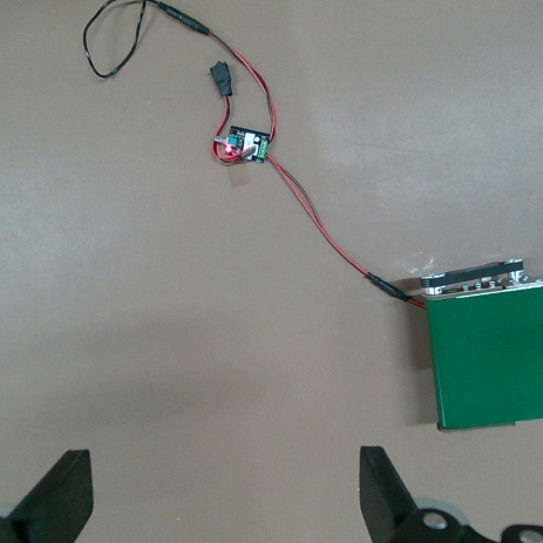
Q: Tell the distance of the fingers tips to the small circuit board at column 249, row 143. (in mm) Return JSON.
A: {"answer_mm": 446}
